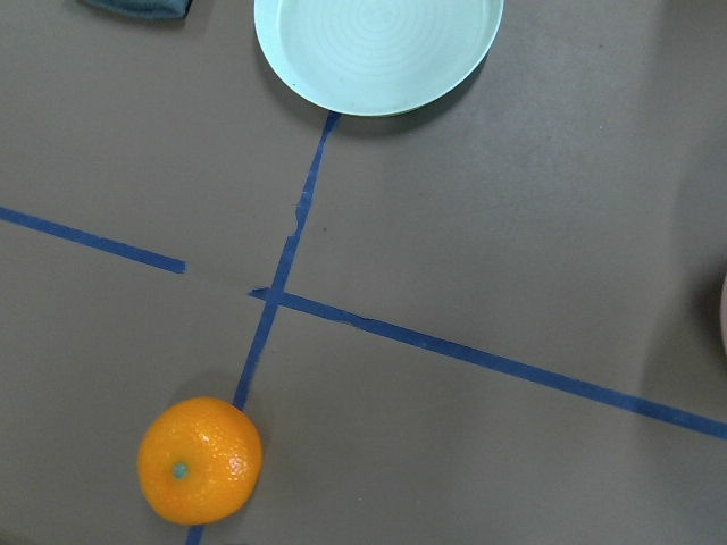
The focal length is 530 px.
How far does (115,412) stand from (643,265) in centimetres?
38.3

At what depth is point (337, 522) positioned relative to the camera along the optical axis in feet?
1.14

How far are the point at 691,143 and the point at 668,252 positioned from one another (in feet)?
0.26

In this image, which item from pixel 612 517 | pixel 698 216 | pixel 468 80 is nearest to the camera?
pixel 612 517

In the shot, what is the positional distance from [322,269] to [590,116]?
0.722 ft

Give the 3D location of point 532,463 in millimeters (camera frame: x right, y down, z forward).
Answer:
(109, 125, 341)

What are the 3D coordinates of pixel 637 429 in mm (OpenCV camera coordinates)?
(175, 102, 337)

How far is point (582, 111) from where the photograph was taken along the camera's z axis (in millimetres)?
375

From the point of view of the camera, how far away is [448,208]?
37.5cm

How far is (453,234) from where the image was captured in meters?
0.37

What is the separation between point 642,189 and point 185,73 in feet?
1.16

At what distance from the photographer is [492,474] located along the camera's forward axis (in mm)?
343

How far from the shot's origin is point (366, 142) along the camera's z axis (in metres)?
0.39

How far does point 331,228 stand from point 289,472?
0.17 metres

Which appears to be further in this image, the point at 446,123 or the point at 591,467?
the point at 446,123

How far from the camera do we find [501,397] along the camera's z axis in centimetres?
35.0

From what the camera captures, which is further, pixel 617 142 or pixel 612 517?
pixel 617 142

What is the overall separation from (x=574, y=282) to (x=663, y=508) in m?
0.15

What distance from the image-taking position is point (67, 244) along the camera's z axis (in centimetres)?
40.5

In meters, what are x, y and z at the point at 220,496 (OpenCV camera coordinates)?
(-0.085, 0.134, 0.311)

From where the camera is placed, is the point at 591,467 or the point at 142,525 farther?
the point at 142,525

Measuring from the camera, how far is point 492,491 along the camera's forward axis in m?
0.34

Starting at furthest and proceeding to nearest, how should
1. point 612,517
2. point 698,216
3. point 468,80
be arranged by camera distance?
point 468,80, point 698,216, point 612,517
